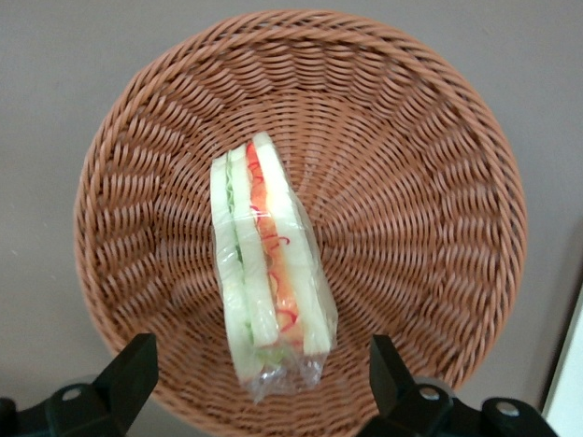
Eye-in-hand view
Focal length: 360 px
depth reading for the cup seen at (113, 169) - not in this picture
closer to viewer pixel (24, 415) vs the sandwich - pixel (24, 415)
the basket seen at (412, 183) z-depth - 26.6 centimetres
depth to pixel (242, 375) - 16.7 centimetres
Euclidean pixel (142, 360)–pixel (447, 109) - 21.2 centimetres
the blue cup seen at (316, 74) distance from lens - not found
